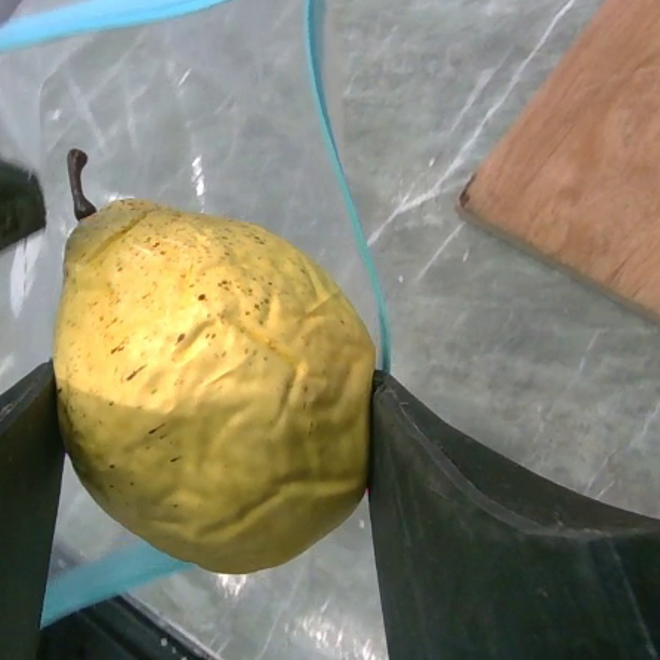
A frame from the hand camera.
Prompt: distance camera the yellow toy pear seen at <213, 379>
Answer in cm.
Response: approx. 11.5 centimetres

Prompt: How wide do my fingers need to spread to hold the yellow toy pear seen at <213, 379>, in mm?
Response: approx. 65 millimetres

